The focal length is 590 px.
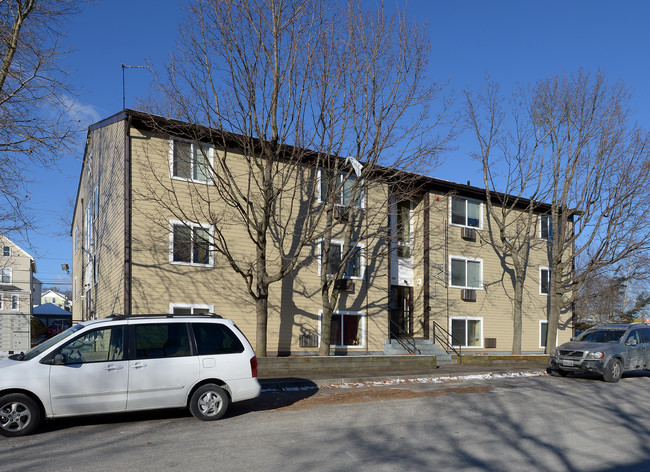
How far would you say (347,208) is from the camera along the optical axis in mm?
18156

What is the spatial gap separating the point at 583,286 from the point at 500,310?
18.8 m

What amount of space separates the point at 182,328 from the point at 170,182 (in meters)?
9.58

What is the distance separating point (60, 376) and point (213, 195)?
36.5 ft

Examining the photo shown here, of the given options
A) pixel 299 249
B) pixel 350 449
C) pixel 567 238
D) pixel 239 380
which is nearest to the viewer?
pixel 350 449

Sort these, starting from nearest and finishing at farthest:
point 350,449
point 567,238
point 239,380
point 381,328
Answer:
point 350,449 → point 239,380 → point 381,328 → point 567,238

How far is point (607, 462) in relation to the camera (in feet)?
23.6

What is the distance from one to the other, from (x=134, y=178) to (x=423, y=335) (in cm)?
1339

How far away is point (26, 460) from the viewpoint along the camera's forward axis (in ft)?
23.1

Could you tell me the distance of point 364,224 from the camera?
73.2ft

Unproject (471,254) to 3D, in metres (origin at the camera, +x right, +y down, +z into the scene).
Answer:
(6.64, 0.84, 26.59)

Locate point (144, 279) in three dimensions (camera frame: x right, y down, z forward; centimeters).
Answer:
(-545, 131, 1772)

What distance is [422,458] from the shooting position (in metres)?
7.30

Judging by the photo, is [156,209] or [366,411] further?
[156,209]

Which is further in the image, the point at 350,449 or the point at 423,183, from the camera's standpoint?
the point at 423,183

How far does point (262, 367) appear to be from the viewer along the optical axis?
15930 mm

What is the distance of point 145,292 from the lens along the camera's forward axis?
17672 mm

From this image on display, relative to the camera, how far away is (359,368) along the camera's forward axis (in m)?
17.8

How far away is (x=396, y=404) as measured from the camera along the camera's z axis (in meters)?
11.7

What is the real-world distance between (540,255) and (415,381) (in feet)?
52.1

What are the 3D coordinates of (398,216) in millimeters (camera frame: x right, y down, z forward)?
(3139, -833, 25047)

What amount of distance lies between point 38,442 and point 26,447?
0.94 feet

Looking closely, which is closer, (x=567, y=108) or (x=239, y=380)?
(x=239, y=380)
